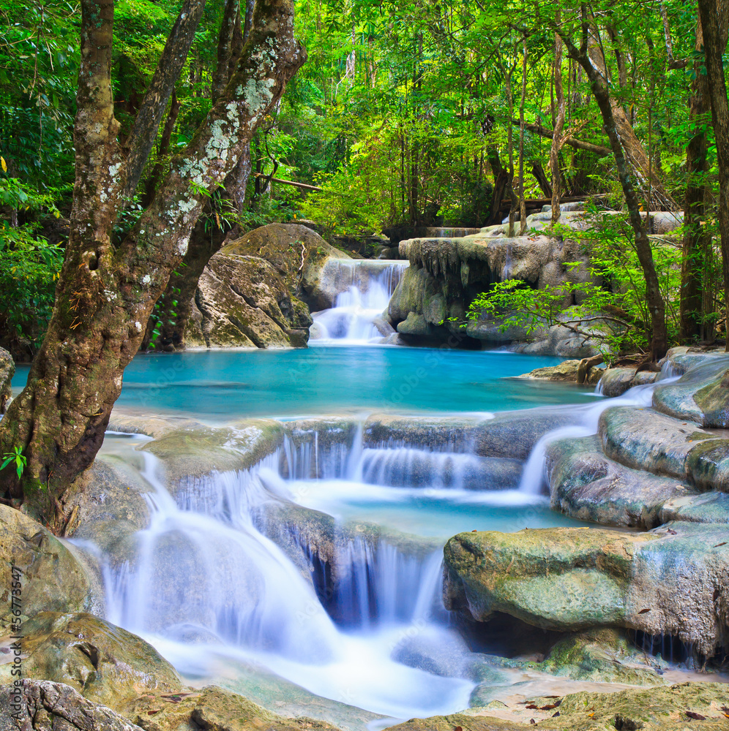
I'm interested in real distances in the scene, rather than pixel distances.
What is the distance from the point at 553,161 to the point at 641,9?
278 inches

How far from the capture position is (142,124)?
435cm

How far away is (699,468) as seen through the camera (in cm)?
458

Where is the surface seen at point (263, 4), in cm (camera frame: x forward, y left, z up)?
(420, 70, 251)

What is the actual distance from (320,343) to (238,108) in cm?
1436

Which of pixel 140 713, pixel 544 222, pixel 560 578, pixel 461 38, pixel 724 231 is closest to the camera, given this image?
pixel 140 713

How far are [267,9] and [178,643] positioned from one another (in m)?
4.26

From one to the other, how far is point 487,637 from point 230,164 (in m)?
3.70

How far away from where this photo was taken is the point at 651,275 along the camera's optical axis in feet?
27.6

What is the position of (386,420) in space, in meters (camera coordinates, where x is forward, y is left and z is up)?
(6.88, -0.25, -0.63)

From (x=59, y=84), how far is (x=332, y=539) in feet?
17.6

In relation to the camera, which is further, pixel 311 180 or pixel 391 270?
pixel 311 180

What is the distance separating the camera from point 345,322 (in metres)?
19.7

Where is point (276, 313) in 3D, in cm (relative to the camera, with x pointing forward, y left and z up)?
(1695, 247, 144)

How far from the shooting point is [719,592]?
3.39 metres

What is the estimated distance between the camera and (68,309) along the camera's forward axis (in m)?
3.86

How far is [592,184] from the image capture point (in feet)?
71.1

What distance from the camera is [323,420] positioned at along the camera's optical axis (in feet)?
22.7

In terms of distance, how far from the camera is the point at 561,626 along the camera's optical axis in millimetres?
3699

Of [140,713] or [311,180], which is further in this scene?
[311,180]

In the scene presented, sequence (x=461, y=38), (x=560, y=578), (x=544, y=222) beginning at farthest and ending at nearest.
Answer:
(x=544, y=222) → (x=461, y=38) → (x=560, y=578)

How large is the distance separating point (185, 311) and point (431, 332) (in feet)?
25.0

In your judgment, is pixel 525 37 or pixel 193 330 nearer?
pixel 525 37
